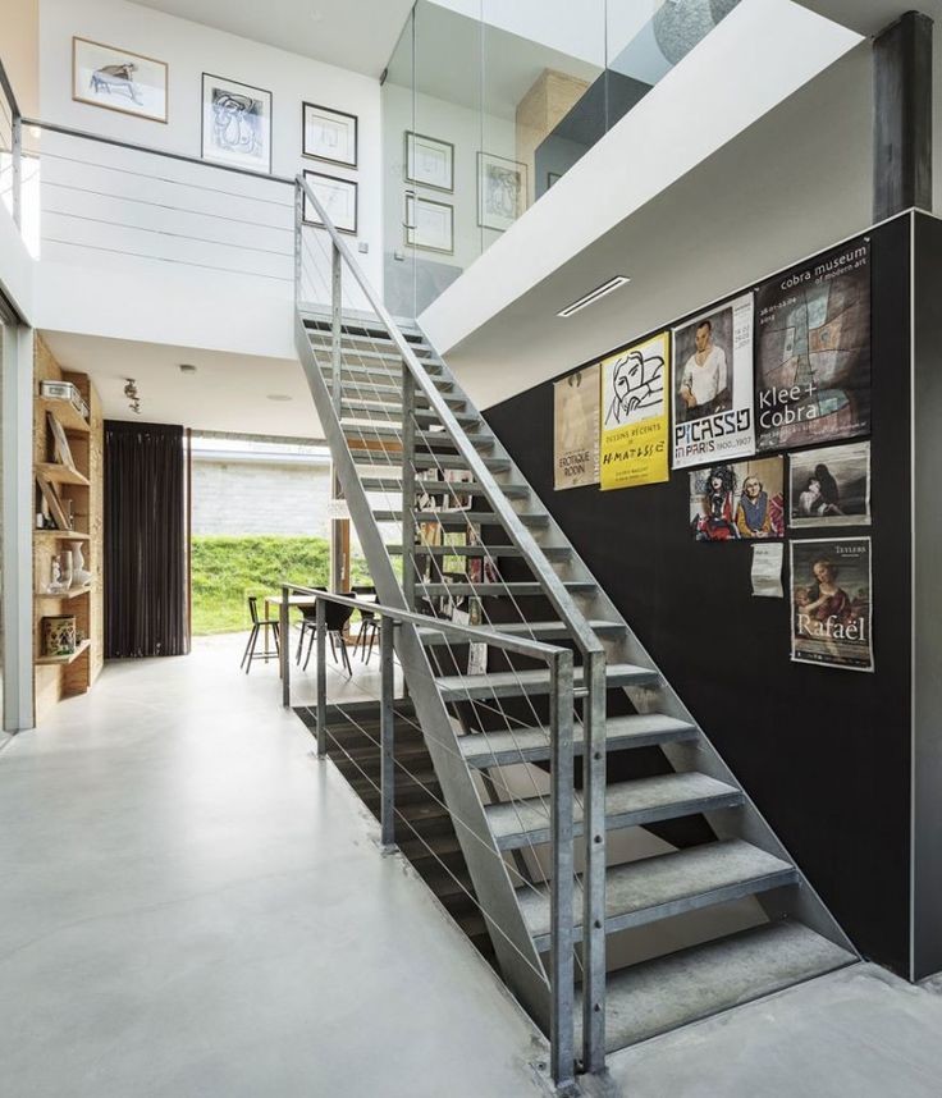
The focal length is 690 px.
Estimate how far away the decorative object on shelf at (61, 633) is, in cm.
477.3
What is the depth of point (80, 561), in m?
5.445
